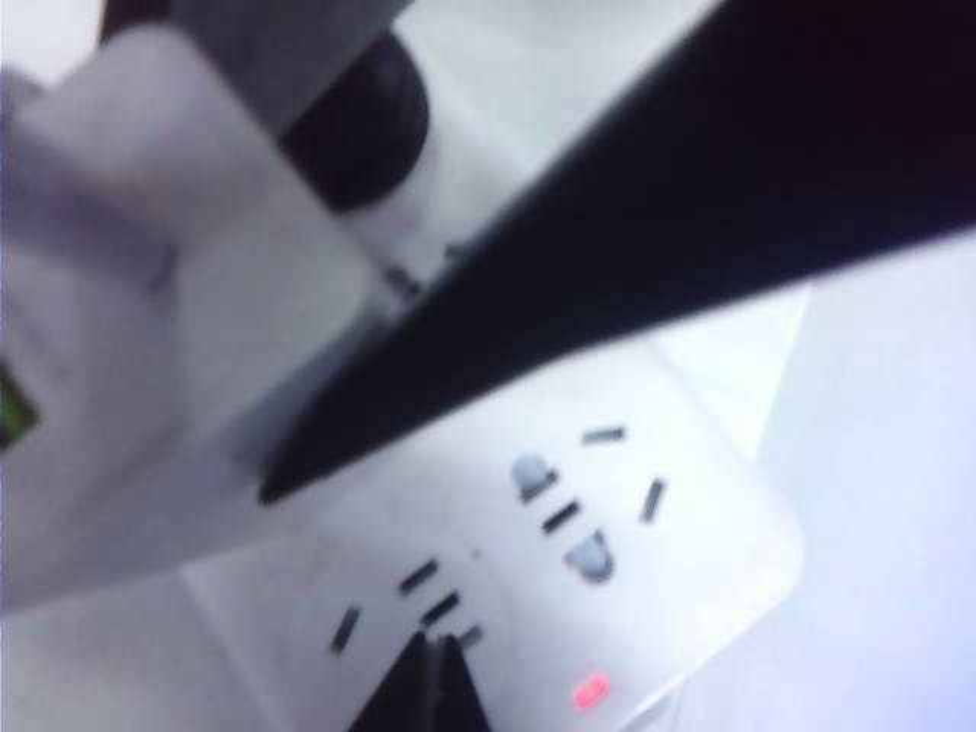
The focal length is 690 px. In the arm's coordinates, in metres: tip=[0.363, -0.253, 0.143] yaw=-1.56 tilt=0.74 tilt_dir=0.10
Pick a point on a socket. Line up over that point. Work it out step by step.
Socket: pixel (641, 520)
Where the gripper would land: (473, 606)
Offset right in the picture ~ 0.035 m
Offset up in the picture ~ 0.019 m
Picture right, in the arm's axes = (cos(yaw), sin(yaw)) = (cos(-1.56), sin(-1.56)) = (0.011, -1.000)
Picture up, in the arm's axes = (-sin(yaw), cos(yaw)) = (1.000, 0.011)
Move = offset right * picture right + offset up * picture up = 0.035 * (0.011, -1.000) + 0.019 * (1.000, 0.011) = (0.019, -0.035) m
Target = tip + move = (0.363, -0.253) + (0.019, -0.035) = (0.382, -0.288) m
Distance to move = sqrt(0.019**2 + (-0.035)**2) = 0.040 m
Lined up to begin with (within 0.02 m)? 0.040 >= 0.02, so no
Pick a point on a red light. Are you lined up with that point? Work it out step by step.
Red light: pixel (590, 691)
Where the gripper would land: (473, 606)
Offset right in the picture ~ 0.024 m
Offset up in the picture ~ -0.015 m
Picture right, in the arm's axes = (cos(yaw), sin(yaw)) = (cos(-1.56), sin(-1.56)) = (0.011, -1.000)
Picture up, in the arm's axes = (-sin(yaw), cos(yaw)) = (1.000, 0.011)
Move = offset right * picture right + offset up * picture up = 0.024 * (0.011, -1.000) + (-0.015) * (1.000, 0.011) = (-0.015, -0.024) m
Target = tip + move = (0.363, -0.253) + (-0.015, -0.024) = (0.348, -0.277) m
Distance to move = sqrt((-0.015)**2 + (-0.024)**2) = 0.028 m
Lined up (within 0.02 m)? 0.028 >= 0.02, so no
